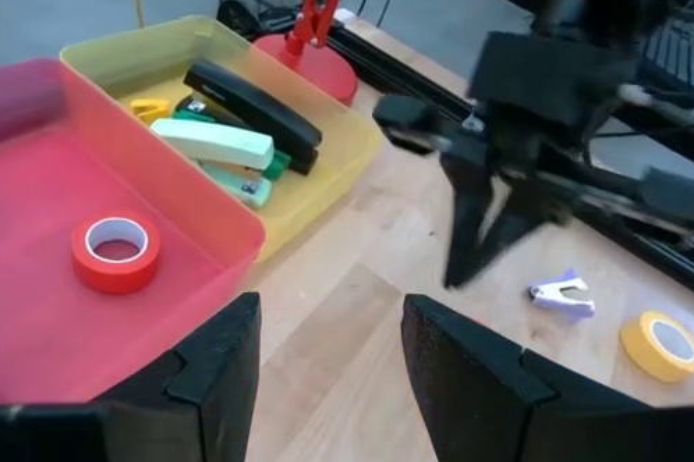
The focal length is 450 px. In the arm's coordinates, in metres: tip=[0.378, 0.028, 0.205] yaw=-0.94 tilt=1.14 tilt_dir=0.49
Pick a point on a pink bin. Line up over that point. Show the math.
Pink bin: at (6, 106)
Spot straight below the gripper: below the image
Error right in the image ≈ -0.202 m
Error up in the image ≈ 0.269 m
Image right, in the arm's axes = (cos(yaw), sin(yaw)) = (cos(-0.94), sin(-0.94)) = (0.590, -0.808)
Image up, in the arm's axes = (-sin(yaw), cos(yaw)) = (0.808, 0.590)
Move = error right * image right + error up * image up = -0.202 * (0.590, -0.808) + 0.269 * (0.808, 0.590) = (0.098, 0.322) m
Goal = tip + move = (0.378, 0.028) + (0.098, 0.322) = (0.476, 0.350) m
Distance to move = sqrt(0.098^2 + 0.322^2) = 0.337 m
Lined up to begin with (within 0.02 m)? 0.337 >= 0.02, so no
